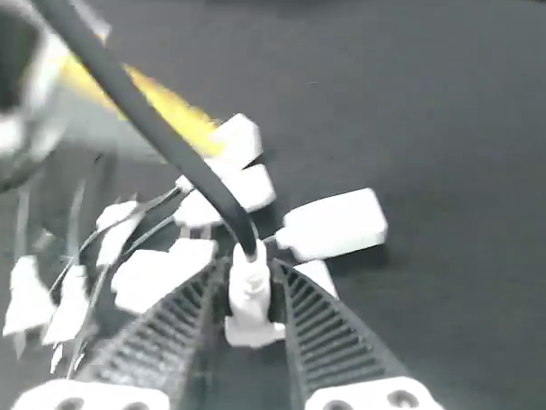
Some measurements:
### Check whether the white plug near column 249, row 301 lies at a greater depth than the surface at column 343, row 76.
No

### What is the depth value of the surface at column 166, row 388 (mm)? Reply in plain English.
Seen from the camera, the surface at column 166, row 388 lies at a depth of 79 millimeters.

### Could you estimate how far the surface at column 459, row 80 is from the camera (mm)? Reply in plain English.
From the viewpoint of this photo, the surface at column 459, row 80 is 281 millimeters away.

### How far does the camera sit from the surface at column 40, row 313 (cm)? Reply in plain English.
The surface at column 40, row 313 is at a depth of 22.4 centimeters.

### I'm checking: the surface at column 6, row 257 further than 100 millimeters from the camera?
Yes

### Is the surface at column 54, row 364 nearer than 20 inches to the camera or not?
Yes

